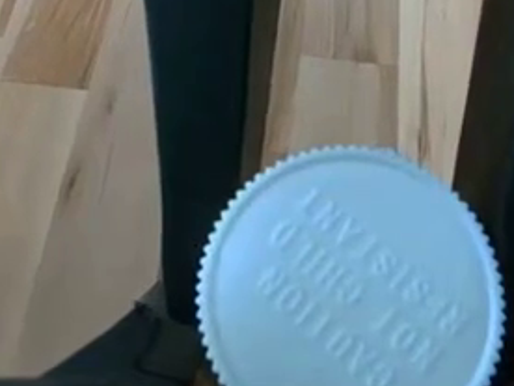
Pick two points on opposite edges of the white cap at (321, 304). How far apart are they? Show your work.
Actual size ~ 3.0 cm
Opposite edges: (198, 304), (501, 304)
Size in the image = 501 - 198 = 303 px
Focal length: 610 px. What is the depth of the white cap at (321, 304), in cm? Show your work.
Depth = focal length * actual size / size in the image = 610 * 3.0 / 303 = 6.0 cm
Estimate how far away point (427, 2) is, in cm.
28.2
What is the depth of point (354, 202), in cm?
6.2
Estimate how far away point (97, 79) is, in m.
0.26
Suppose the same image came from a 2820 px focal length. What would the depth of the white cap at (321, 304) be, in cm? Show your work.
Depth = focal length * actual size / size in the image = 2820 * 3.0 / 303 = 27.9 cm
